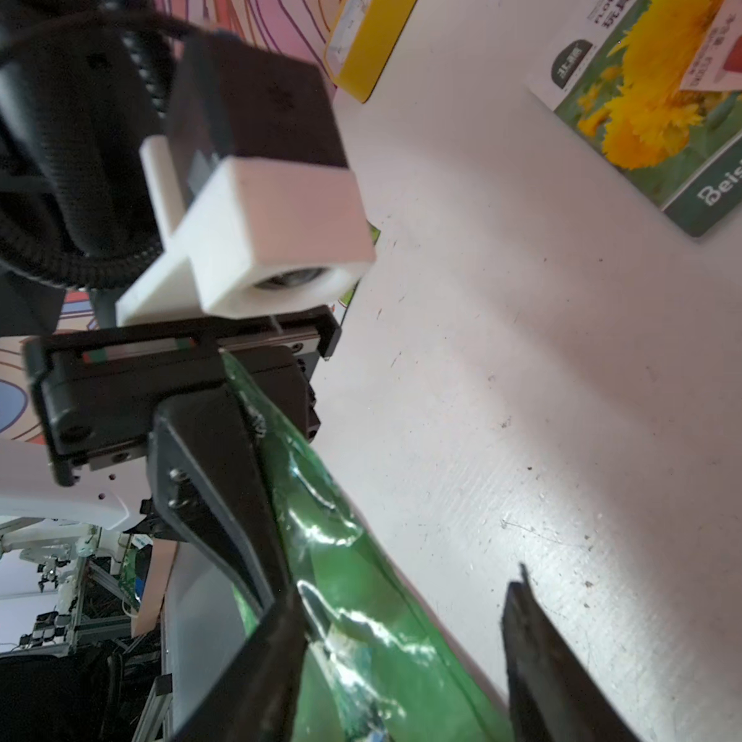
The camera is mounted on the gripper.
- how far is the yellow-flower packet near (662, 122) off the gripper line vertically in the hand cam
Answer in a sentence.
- In end-effector coordinates, the vertical delta from the gripper's pointing axis to the yellow-flower packet near (662, 122) is 10.0 cm up.
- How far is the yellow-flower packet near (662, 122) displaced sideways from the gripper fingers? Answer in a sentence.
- For the fingers to line up with the yellow-flower packet near (662, 122), the hand should shift 13.2 cm right.
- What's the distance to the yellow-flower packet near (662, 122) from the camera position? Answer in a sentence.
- The yellow-flower packet near (662, 122) is at a depth of 21.7 cm.
